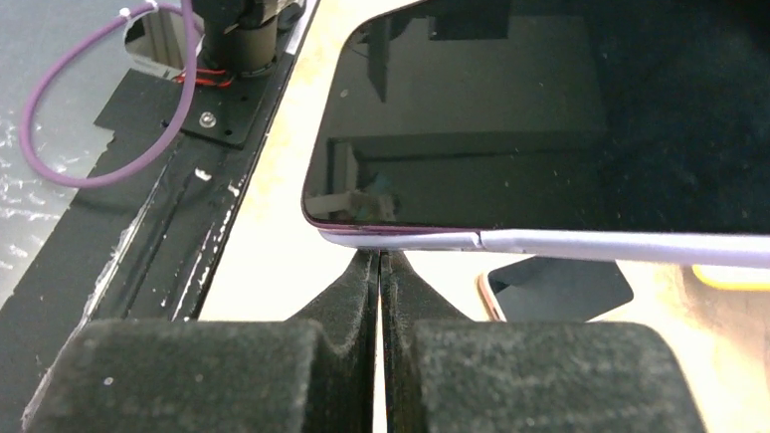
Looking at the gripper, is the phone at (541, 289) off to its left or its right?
right

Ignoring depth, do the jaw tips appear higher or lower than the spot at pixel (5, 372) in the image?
higher

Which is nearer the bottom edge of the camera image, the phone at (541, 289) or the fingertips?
the phone at (541, 289)

